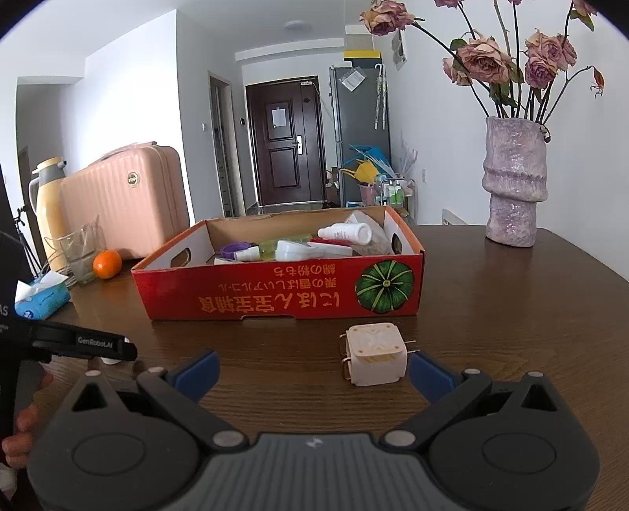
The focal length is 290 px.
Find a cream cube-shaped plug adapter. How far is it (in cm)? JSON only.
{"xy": [375, 353], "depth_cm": 20.6}
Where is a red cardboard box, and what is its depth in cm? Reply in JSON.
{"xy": [275, 298], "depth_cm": 30.0}
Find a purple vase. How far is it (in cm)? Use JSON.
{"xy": [513, 184], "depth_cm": 40.8}
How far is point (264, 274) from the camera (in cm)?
28.5
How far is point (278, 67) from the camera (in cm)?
369.8
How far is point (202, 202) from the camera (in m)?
2.909
